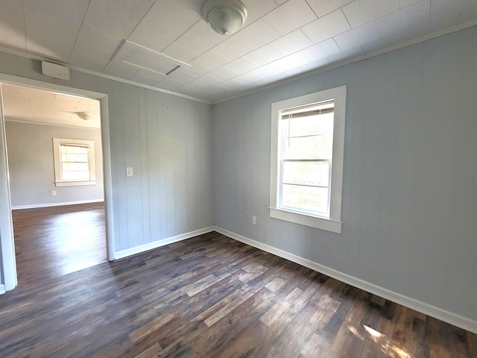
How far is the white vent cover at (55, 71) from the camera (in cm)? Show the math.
Edges: (41, 67), (70, 74)
Real size ≈ 33.3 cm
Size in the image = √((70 - 41)² + (74 - 67)²) = 30 px
Focal length ≈ 200 px
Distance from the camera = focal length × real size / size in the image = 200 × 33.3 / 30 = 222.0 cm
